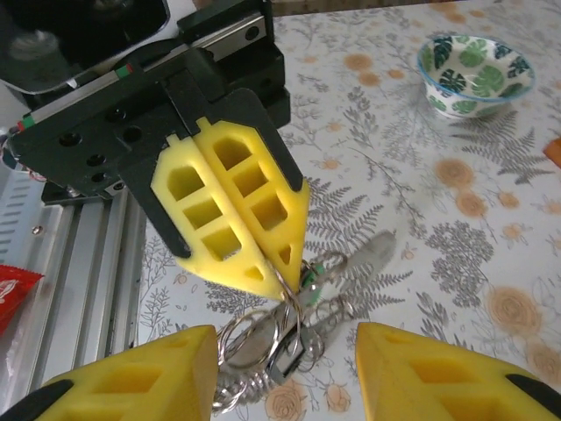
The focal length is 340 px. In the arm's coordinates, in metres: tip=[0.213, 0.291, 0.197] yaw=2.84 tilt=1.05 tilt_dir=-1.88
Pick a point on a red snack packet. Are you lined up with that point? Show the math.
Red snack packet: at (16, 281)
Going straight down, the gripper lands at: (284, 407)
Gap right in the picture ≈ -0.221 m
Gap up in the picture ≈ 0.092 m
Picture right, in the arm's axes = (cos(yaw), sin(yaw)) = (cos(2.84), sin(2.84)) = (-0.955, 0.297)
Picture up, in the arm's axes = (-sin(yaw), cos(yaw)) = (-0.297, -0.955)
Move = gap right · picture right + gap up · picture up = -0.221 · (-0.955, 0.297) + 0.092 · (-0.297, -0.955) = (0.184, -0.153) m
New position = tip + move = (0.213, 0.291) + (0.184, -0.153) = (0.397, 0.138) m
Distance to move = √(0.184² + (-0.153)²) = 0.239 m
Lined up (within 0.02 m)? 0.239 ≥ 0.02, so no
